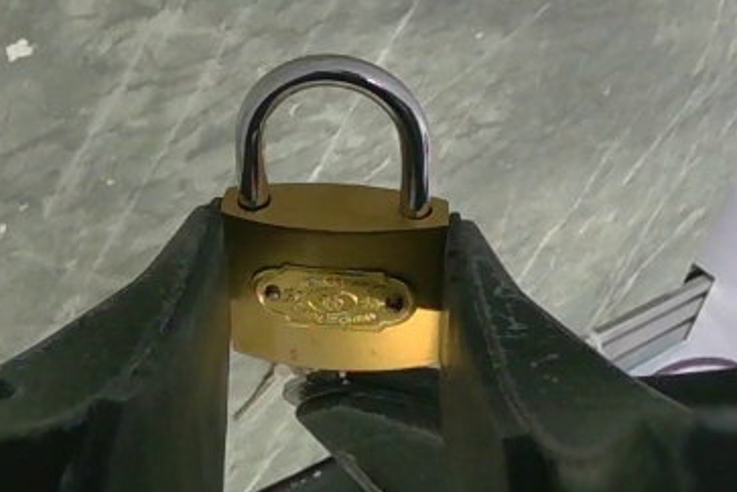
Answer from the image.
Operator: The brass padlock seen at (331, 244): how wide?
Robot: 35 millimeters
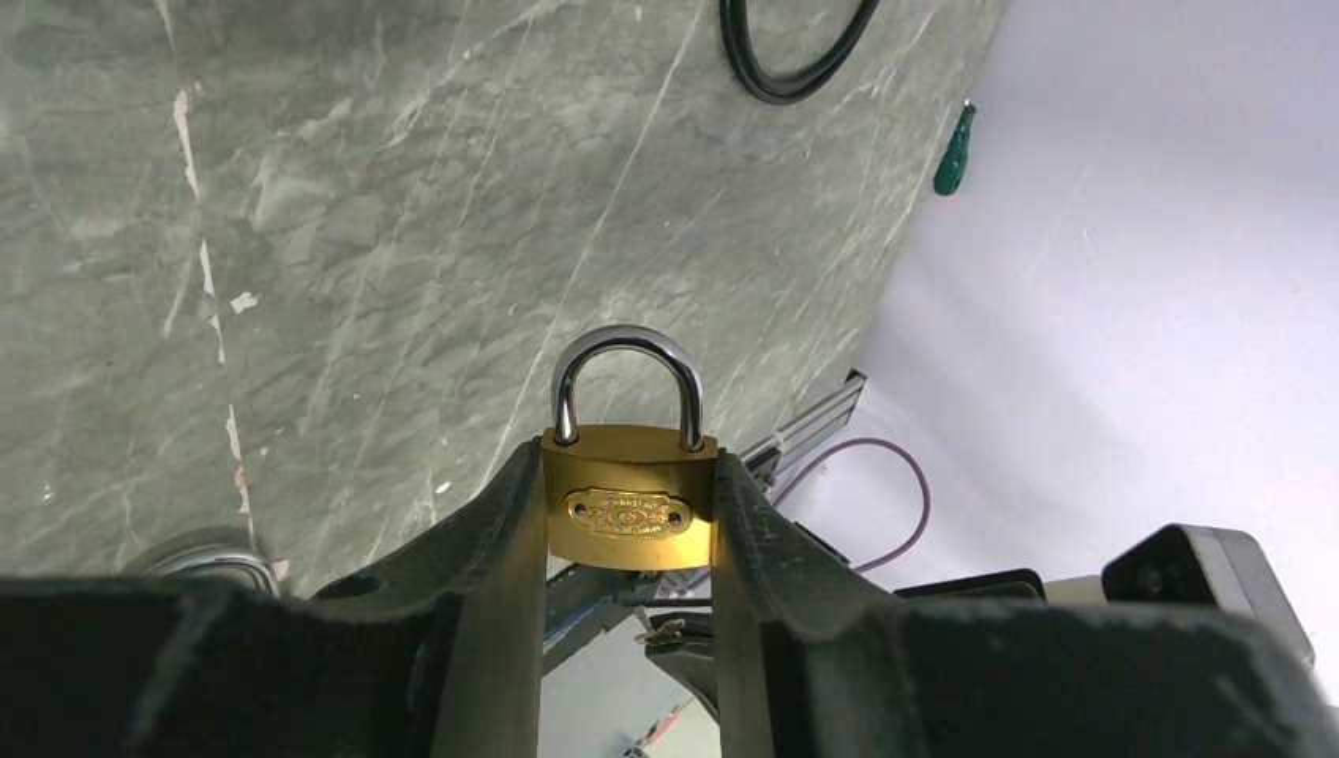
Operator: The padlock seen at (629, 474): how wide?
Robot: 36 millimeters
